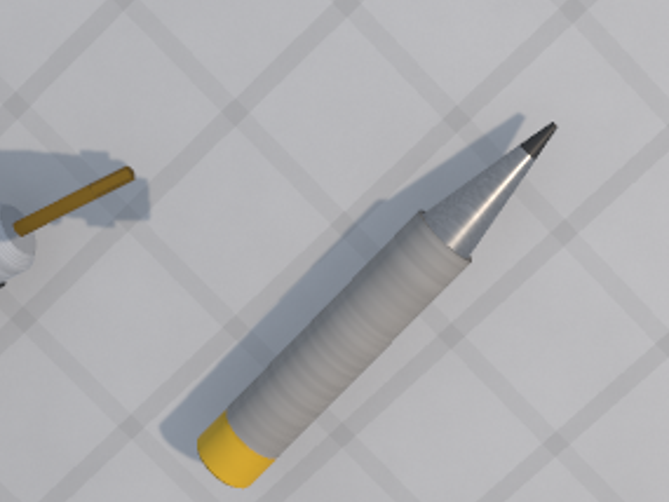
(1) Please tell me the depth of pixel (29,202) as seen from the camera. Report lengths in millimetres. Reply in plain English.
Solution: Somewhere near 295 mm.
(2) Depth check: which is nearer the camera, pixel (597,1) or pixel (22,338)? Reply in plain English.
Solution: Pixel (597,1) sits closer.
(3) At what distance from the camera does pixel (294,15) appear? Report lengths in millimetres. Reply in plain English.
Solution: It's 275 mm away.
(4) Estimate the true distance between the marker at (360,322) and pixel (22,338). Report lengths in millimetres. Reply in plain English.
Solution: Looks like 92 mm.
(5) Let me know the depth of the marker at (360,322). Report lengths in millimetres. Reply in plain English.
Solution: Its depth is about 268 mm.
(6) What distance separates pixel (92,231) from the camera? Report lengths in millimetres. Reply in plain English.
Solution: Approximately 294 mm.
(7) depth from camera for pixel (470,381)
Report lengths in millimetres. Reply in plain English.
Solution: About 285 mm.
